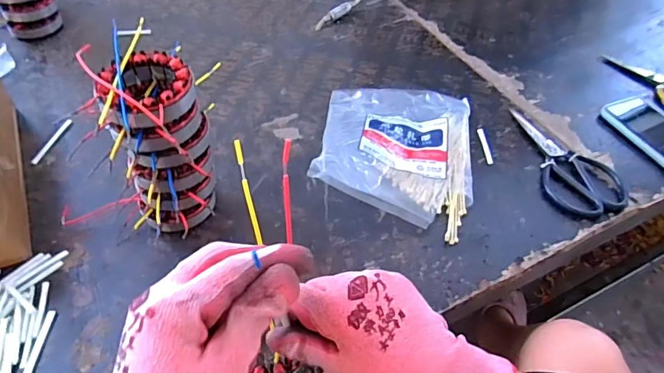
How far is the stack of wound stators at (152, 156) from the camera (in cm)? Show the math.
Endpoints: (134, 52), (190, 230)
Actual size ≈ 20.0 cm
Size in the image = √((190 − 134)² + (230 − 52)²) = 187 px
Focal length ≈ 450 px
Depth = focal length × actual size / size in the image = 450 × 20.0 / 187 = 48.1 cm
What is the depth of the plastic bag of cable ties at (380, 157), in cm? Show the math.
Endpoints: (307, 171), (471, 171)
Actual size ≈ 21.9 cm
Size in the image = 471 − 307 = 164 px
Depth = focal length × actual size / size in the image = 450 × 21.9 / 164 = 60.1 cm
